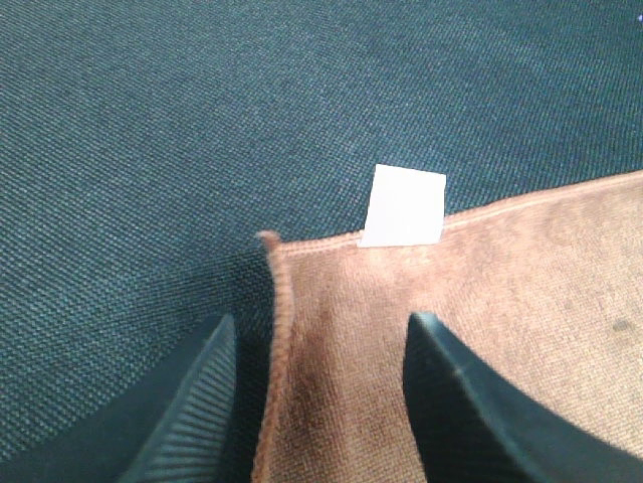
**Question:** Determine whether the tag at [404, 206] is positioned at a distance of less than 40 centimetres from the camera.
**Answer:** Yes

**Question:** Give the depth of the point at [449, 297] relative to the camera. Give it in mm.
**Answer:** I'd estimate 169 millimetres.

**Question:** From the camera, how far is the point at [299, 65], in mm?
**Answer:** The camera is 218 millimetres from the point at [299, 65].

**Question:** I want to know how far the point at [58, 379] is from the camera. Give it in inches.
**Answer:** Close to 5.8 inches.

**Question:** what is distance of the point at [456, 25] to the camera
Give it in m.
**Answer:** The point at [456, 25] sits about 0.239 metres away.

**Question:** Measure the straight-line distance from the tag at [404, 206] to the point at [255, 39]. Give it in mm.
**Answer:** My estimate is 105 millimetres.

